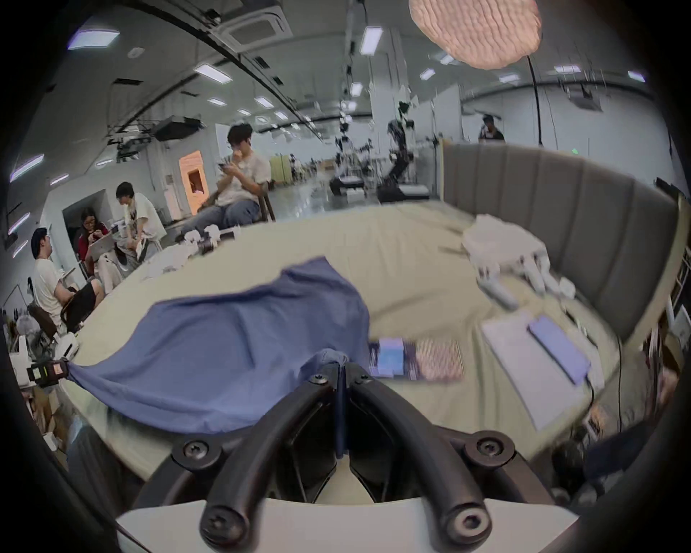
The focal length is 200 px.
Need depth of point (217, 142) from the camera.
[A] 17.41 m
[B] 5.06 m
[C] 9.39 m
[D] 2.73 m
[B] 5.06 m
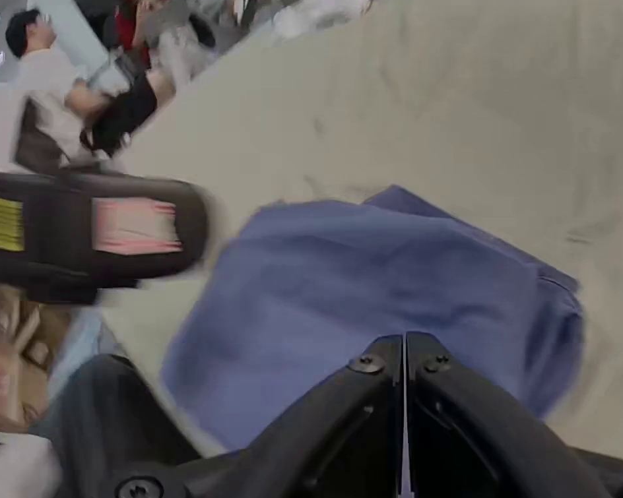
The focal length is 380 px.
Need depth of point (606, 130) from the camera.
[A] 0.10 m
[B] 0.20 m
[C] 0.43 m
[B] 0.20 m
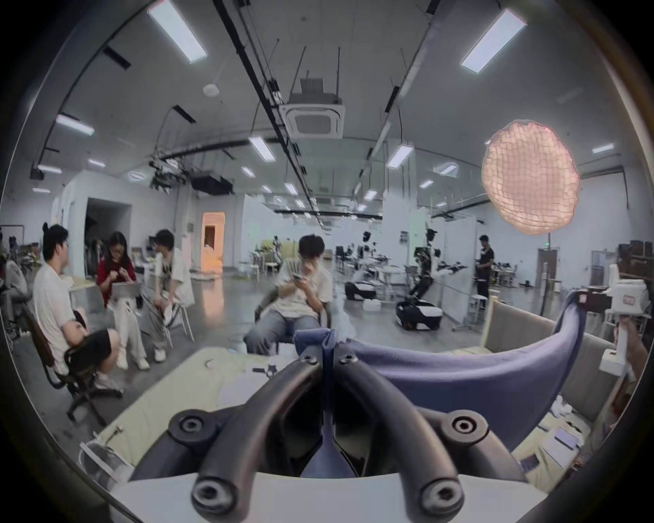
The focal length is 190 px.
Need depth of point (193, 189) from the camera.
[A] 3.40 m
[B] 6.16 m
[C] 1.88 m
[D] 1.04 m
[B] 6.16 m
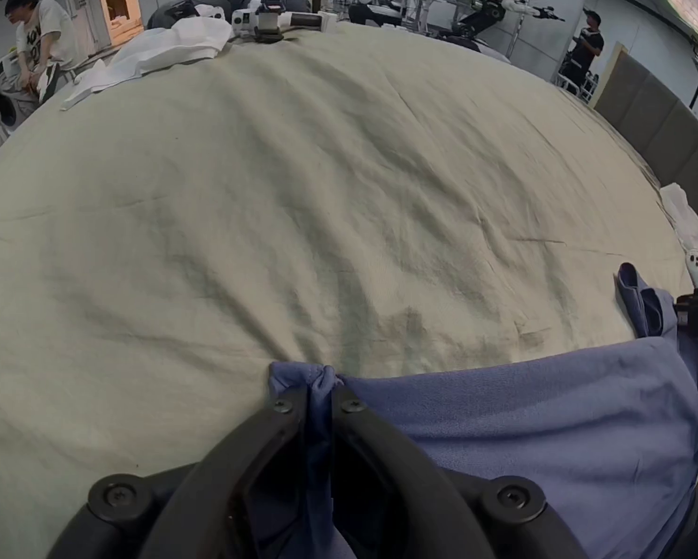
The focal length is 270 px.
Need depth of point (111, 260) from the camera.
[A] 0.07 m
[B] 0.17 m
[C] 0.28 m
[D] 0.11 m
[D] 0.11 m
